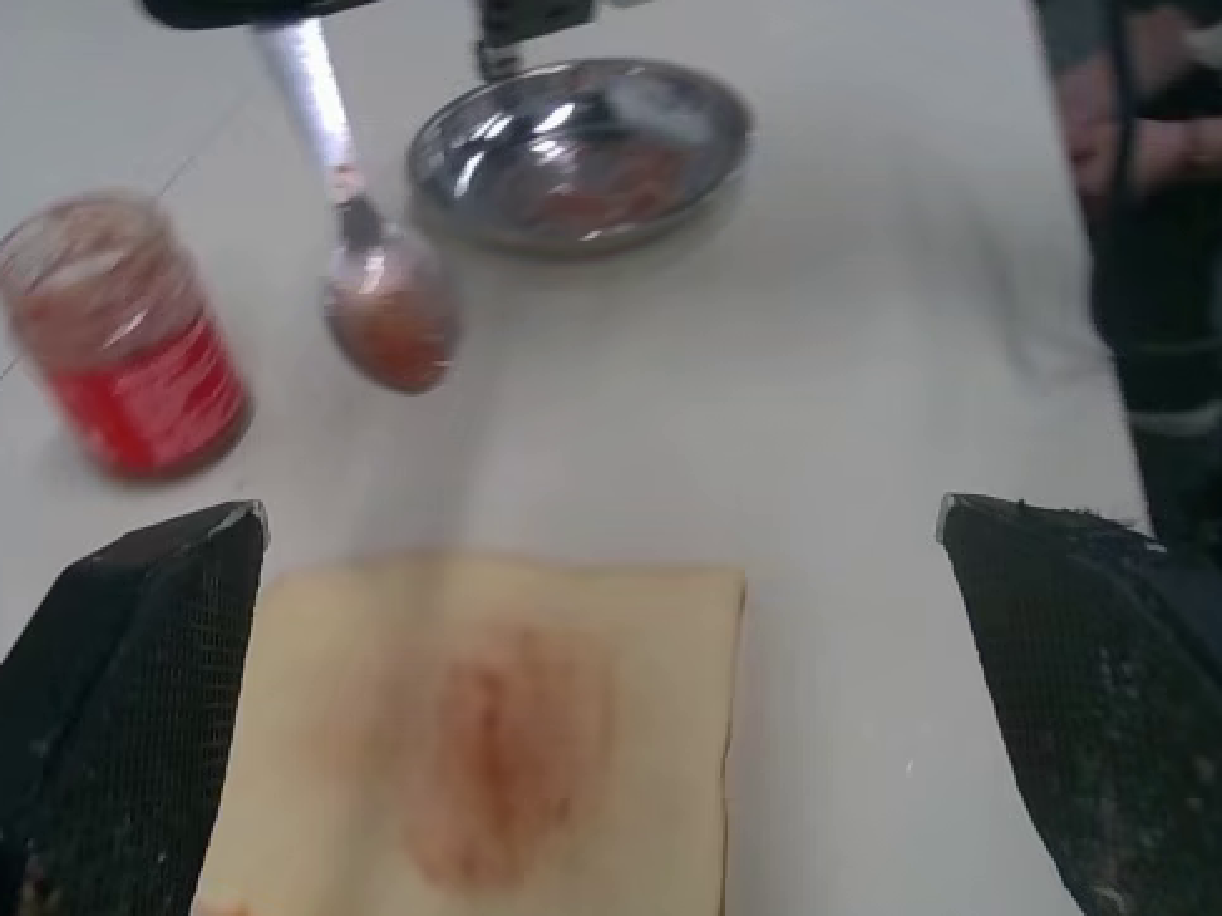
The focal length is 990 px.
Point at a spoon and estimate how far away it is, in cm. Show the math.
Position in the image: (387, 292)
Edges: (270, 28), (426, 390)
Size in pixels = √((426 − 270)² + (390 − 28)²) = 394 px
Actual size ≈ 8.7 cm
Distance = focal length × actual size / size in pixels = 990 × 8.7 / 394 = 21.9 cm
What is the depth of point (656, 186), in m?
0.401
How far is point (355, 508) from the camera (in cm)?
30.8
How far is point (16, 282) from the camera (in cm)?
28.3
